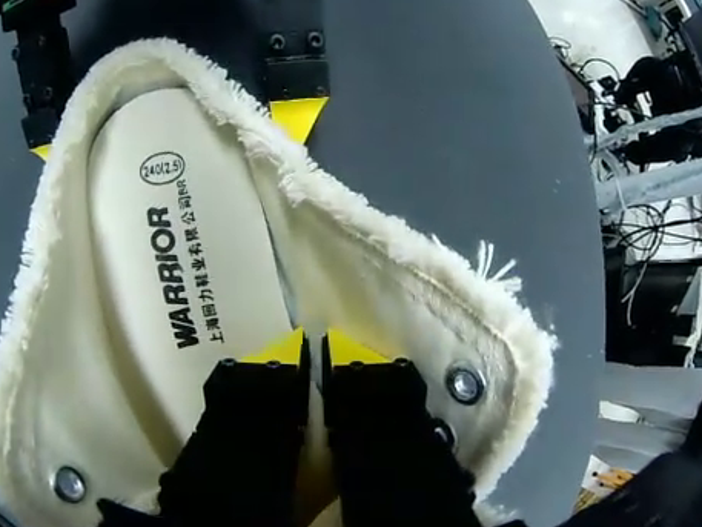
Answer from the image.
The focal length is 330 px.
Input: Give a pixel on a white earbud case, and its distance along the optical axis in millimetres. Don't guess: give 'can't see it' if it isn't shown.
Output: can't see it
